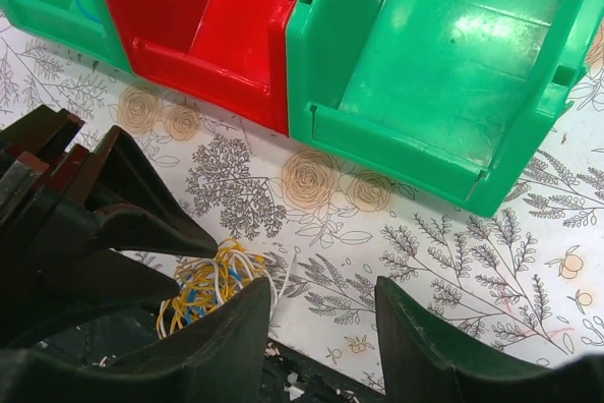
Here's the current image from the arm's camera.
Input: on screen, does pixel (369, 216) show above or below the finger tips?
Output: Pixel (369, 216) appears above the finger tips in the photo.
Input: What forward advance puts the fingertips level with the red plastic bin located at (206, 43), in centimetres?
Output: Along where the gripper points, the separation between its tips and the red plastic bin located at (206, 43) is 20.1 cm.
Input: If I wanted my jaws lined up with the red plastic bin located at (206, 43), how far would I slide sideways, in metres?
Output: The arm's lateral step to align the jaws with the red plastic bin located at (206, 43) is 0.083 m to the left.
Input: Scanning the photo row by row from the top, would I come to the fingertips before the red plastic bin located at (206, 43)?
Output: No.
